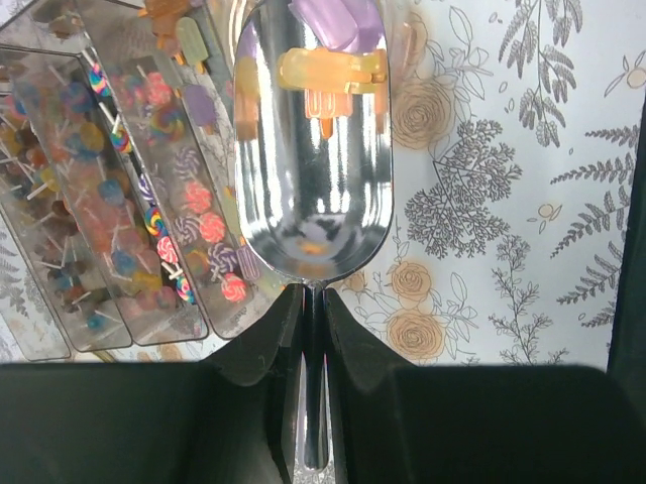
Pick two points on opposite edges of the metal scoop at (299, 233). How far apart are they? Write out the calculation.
Real size ≈ 5.3 cm
Opposite edges: (243, 235), (387, 231)
Apparent size = sqrt((387 - 243)^2 + (235 - 231)^2) = 144 px
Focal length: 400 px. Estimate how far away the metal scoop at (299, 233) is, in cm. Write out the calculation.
Distance from the camera = focal length * real size / apparent size = 400 * 5.3 / 144 = 14.7 cm
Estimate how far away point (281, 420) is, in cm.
7.8
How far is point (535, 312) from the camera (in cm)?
23.9
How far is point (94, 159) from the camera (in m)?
0.32
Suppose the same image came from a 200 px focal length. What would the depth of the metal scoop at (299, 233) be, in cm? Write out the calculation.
Distance from the camera = focal length * real size / apparent size = 200 * 5.3 / 144 = 7.4 cm
